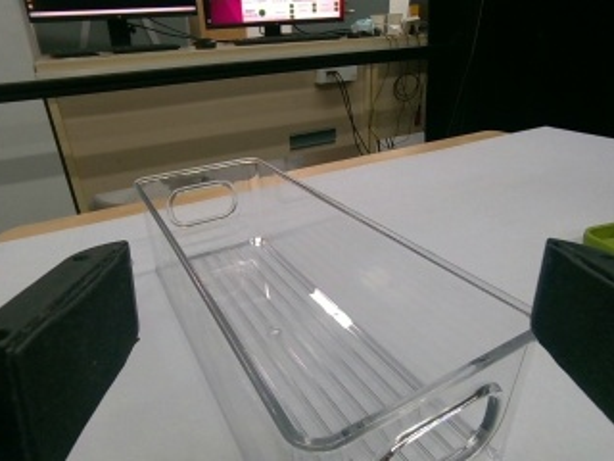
At what distance from the camera does the spot at pixel [540, 248] appear? Use a full sentence.
The estimated depth of the spot at pixel [540, 248] from the camera is 13.4 in.
Quick one: depth of the spot at pixel [104, 154]? Use a full sentence.
From where the picture was taken, the spot at pixel [104, 154] is about 53.4 in away.
Distance from camera to the spot at pixel [348, 131] minus distance to the spot at pixel [411, 356]: what is it? Use a full sentence.
The depth offset of the spot at pixel [348, 131] relative to the spot at pixel [411, 356] is 61.9 in.
What depth would a depth sensor at the camera report for the spot at pixel [327, 348]? Use a full sentence.
The camera is separated from the spot at pixel [327, 348] by 9.4 in.
Is the spot at pixel [392, 358] nearer the camera than the spot at pixel [507, 296] is? Answer yes or no.
No
What distance is there between the spot at pixel [327, 348] and the spot at pixel [540, 248]? Use a full sentence.
The distance of the spot at pixel [327, 348] from the spot at pixel [540, 248] is about 8.3 in.
